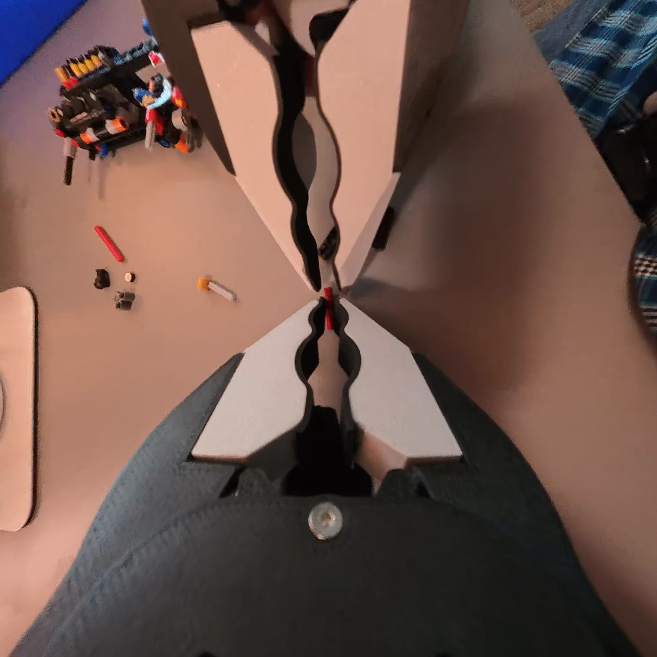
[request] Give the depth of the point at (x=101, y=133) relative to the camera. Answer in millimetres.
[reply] 220 mm.
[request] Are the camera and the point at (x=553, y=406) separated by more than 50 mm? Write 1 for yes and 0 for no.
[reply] 1
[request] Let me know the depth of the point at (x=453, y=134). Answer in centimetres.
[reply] 14.3 cm.
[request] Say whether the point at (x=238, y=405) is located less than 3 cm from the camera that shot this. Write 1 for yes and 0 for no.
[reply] 0
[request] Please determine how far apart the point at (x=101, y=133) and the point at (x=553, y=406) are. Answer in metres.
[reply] 0.352 m.
